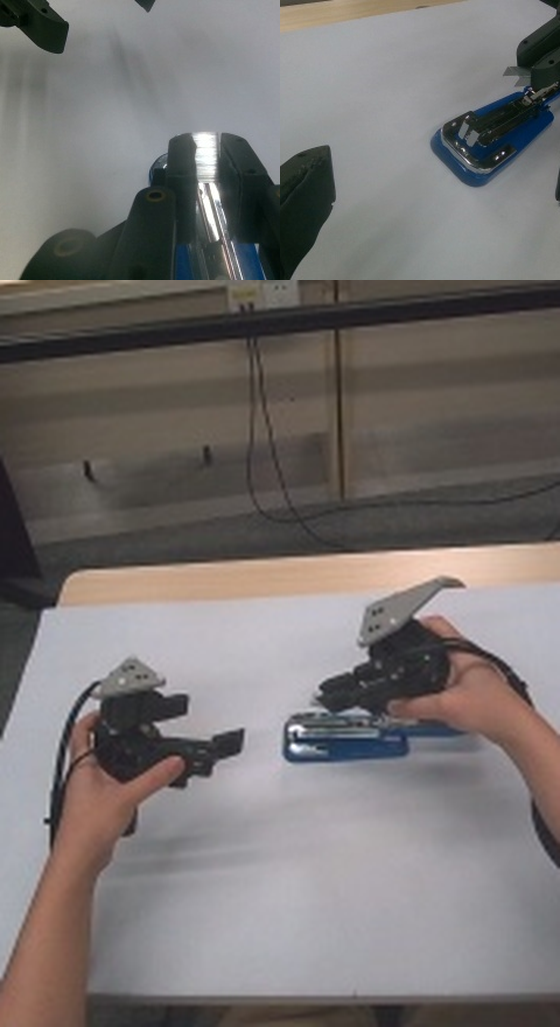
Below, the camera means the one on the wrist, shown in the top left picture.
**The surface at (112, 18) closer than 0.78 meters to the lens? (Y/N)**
Y

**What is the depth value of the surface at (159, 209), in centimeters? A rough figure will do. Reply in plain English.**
The camera is separated from the surface at (159, 209) by 6 centimeters.

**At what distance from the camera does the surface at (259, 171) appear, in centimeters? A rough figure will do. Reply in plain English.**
The surface at (259, 171) lies at roughly 7 centimeters from the camera.

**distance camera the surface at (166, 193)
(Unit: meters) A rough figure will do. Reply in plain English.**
From the lens, the surface at (166, 193) is about 0.07 meters away.

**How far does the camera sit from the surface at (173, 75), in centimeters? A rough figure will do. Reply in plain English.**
In this image, the depth of the surface at (173, 75) is roughly 25 centimeters.

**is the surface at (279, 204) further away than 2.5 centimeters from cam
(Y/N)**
Y

